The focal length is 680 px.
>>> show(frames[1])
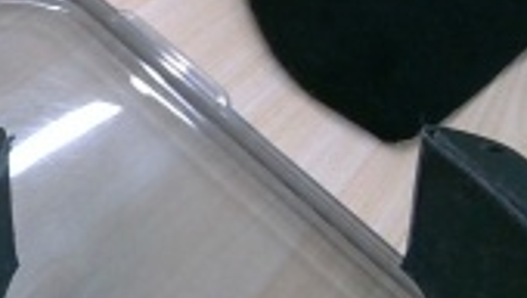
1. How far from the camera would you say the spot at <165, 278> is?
About 160 mm from the camera.
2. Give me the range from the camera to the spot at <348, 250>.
Close to 187 mm.
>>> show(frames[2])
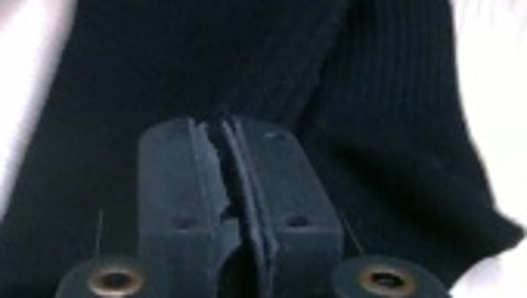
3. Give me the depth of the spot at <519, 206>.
It's roughly 199 mm from the lens.
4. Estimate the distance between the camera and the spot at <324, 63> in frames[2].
182 mm.
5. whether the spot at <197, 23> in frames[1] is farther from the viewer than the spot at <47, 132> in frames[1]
Yes
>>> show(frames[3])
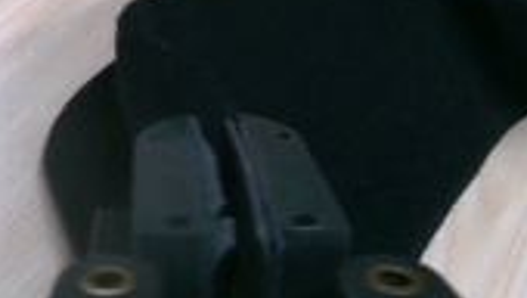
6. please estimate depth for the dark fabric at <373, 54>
191 mm.
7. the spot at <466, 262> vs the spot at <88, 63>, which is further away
The spot at <466, 262> is deeper.
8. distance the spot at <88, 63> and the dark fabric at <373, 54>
Straight line: 83 mm.
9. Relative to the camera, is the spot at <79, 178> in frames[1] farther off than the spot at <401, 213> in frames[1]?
No
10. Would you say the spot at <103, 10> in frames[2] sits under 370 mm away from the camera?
Yes
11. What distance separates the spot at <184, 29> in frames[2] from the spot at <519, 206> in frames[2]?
Just about 104 mm.
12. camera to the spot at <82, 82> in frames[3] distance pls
140 mm, roughly.
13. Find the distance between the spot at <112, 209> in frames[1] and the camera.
Somewhere near 163 mm.
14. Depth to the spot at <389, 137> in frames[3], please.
181 mm from the camera.
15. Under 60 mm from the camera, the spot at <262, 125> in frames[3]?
No
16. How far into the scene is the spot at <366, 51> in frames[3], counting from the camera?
190 mm or so.
